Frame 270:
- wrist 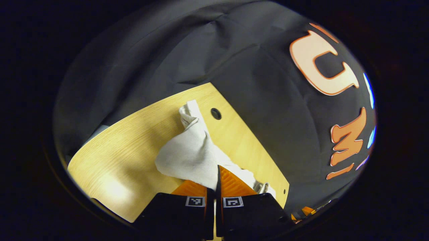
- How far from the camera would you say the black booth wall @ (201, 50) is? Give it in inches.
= 12.1
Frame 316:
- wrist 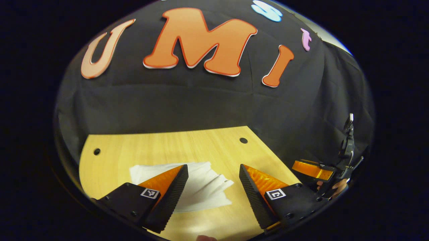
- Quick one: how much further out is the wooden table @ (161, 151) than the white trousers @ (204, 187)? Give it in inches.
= 4.2
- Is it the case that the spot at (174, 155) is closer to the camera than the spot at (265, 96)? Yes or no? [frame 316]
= yes
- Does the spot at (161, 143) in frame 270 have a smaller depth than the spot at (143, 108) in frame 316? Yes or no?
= yes
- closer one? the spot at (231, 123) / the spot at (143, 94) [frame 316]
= spot at (143, 94)
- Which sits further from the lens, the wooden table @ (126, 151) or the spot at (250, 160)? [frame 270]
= spot at (250, 160)
